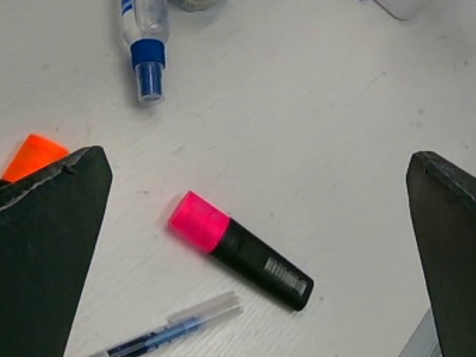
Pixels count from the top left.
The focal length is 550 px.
Is this statement false or true: the blue pen located at <146, 340> is not to the left of the pink highlighter located at <241, 249>? Return JSON. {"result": "false"}
If the gripper ignored the item closer to the image's bottom edge, which of the pink highlighter located at <241, 249> or the orange highlighter located at <31, 156> would it pick? Return JSON. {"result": "the orange highlighter"}
To set a block down between the blue pen located at <146, 340> and the pink highlighter located at <241, 249> in the image, which side of the blue pen located at <146, 340> should it go on, left or right? Return JSON. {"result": "right"}
If a waterline drawn on the image rose steadily from its bottom edge, which of the blue pen located at <146, 340> or the pink highlighter located at <241, 249> would it reach first? Return JSON. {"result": "the blue pen"}
